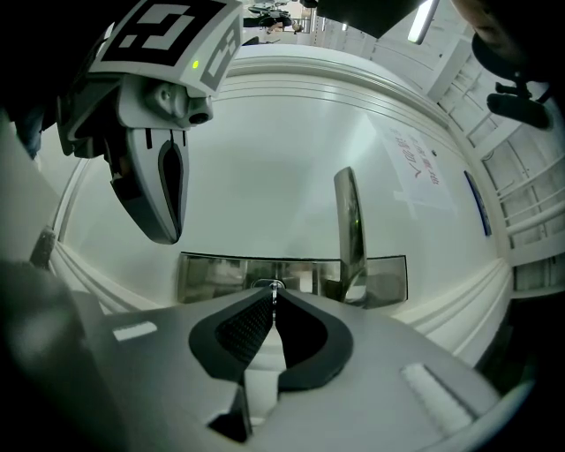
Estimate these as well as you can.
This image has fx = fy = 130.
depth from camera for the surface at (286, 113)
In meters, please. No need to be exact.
0.27

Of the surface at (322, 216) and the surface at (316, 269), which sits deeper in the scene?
surface at (322, 216)

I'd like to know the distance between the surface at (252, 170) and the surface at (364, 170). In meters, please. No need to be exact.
0.20

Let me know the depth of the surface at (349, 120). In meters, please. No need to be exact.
0.27

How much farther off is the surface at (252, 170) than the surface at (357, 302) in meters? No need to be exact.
0.11

